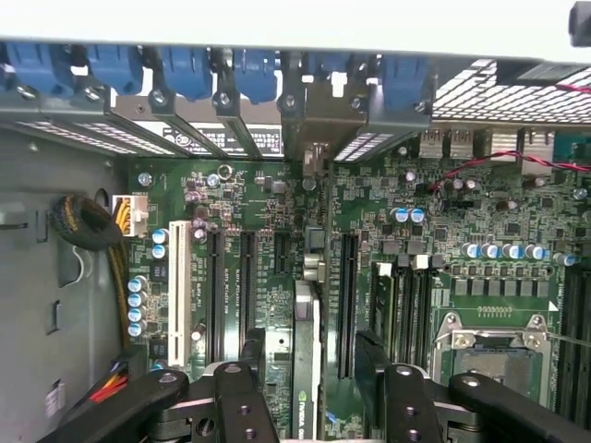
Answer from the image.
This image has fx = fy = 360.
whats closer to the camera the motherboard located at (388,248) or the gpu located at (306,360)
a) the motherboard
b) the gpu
b
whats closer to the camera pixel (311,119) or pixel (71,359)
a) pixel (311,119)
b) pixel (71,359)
a
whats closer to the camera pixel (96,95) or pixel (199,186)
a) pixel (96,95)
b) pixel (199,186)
a
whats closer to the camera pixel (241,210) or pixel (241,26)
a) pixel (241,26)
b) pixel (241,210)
a
